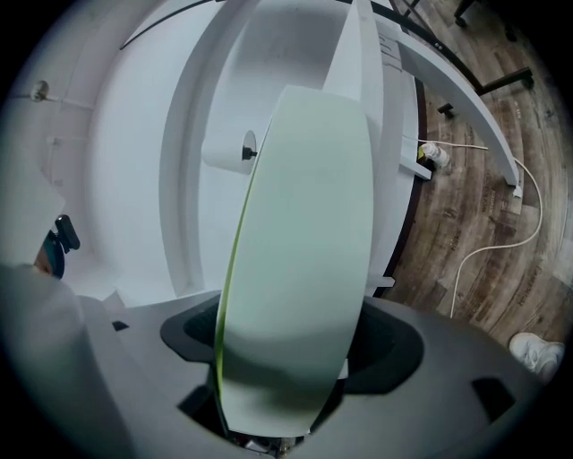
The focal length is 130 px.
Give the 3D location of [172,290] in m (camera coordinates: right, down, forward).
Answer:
(-0.817, 0.459, 0.752)

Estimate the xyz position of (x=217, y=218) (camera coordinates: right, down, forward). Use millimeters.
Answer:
(-401, -47, 740)

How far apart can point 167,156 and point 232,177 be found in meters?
0.394

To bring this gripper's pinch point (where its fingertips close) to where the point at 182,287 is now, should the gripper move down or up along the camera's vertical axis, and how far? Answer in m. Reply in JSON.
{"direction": "down", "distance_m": 0.408}

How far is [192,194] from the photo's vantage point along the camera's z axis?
0.717 metres

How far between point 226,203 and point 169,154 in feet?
1.405

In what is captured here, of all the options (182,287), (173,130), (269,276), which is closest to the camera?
(269,276)

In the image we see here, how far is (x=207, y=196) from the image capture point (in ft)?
2.315

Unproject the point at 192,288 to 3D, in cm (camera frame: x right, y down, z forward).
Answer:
(-70.4, 47.0, 85.6)

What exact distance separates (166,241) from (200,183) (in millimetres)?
424

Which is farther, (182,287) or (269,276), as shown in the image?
(182,287)

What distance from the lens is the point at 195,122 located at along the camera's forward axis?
0.577 meters

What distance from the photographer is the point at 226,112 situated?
55.1 centimetres

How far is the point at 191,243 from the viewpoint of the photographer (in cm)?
83.3

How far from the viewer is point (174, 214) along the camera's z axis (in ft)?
2.298

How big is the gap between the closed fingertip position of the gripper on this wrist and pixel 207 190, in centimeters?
77.7

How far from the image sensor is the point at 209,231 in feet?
2.554

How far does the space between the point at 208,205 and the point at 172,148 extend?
38.6cm

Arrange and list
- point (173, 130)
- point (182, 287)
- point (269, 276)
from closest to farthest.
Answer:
1. point (269, 276)
2. point (173, 130)
3. point (182, 287)

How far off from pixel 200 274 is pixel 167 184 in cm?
68.5

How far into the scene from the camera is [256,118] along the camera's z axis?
54.2 centimetres

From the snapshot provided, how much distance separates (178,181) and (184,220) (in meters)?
0.261

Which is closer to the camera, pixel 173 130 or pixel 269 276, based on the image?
pixel 269 276

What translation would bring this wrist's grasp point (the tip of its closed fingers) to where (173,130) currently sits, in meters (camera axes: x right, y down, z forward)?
(-0.591, -0.562, 0.395)

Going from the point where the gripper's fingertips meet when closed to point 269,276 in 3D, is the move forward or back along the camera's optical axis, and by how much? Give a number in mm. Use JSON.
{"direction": "back", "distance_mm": 38}

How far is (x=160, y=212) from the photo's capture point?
0.598 meters
